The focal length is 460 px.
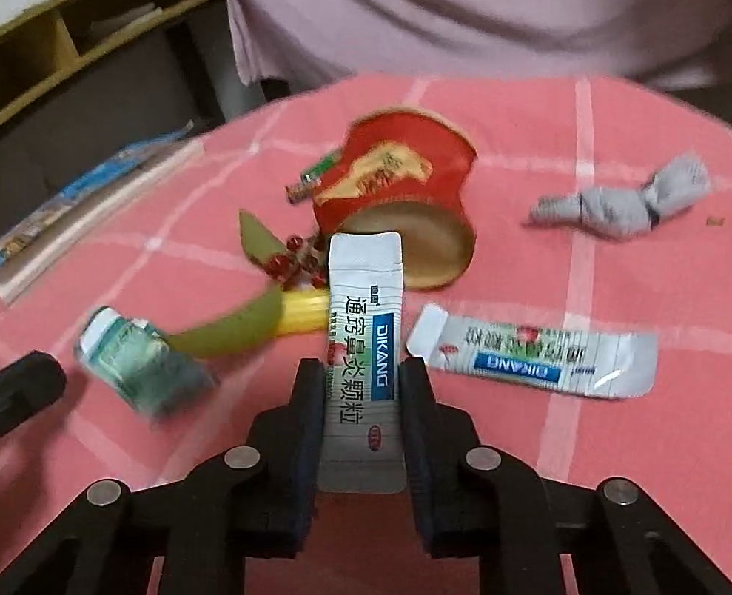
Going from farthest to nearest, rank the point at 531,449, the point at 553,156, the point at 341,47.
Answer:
1. the point at 341,47
2. the point at 553,156
3. the point at 531,449

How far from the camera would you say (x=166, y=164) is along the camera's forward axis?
32.9 centimetres

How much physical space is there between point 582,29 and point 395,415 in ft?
3.059

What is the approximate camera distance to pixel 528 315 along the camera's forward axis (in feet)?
0.508

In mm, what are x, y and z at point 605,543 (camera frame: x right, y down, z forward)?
(40, 43, 61)

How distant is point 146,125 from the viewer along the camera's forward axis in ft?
3.823

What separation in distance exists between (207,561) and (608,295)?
152 millimetres

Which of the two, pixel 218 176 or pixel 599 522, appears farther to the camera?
pixel 218 176

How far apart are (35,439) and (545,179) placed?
272mm

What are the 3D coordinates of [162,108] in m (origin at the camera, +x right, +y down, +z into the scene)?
(-0.621, -0.565, 1.197)

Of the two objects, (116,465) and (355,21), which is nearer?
(116,465)

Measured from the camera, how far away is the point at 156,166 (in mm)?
324

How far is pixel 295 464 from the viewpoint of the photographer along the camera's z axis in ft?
0.276

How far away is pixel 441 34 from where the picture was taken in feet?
2.750

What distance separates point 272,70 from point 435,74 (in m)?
0.428

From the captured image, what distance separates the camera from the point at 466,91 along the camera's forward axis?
0.270 metres

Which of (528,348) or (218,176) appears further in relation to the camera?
(218,176)

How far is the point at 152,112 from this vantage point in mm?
1171

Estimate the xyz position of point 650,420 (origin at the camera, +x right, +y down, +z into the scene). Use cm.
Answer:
(8.6, 4.0, 11.6)

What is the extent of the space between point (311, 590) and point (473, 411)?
2.80 inches

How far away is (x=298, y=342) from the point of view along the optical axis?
165 mm

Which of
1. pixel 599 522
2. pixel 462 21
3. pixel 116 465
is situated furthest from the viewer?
pixel 462 21

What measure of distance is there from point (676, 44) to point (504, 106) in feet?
2.566
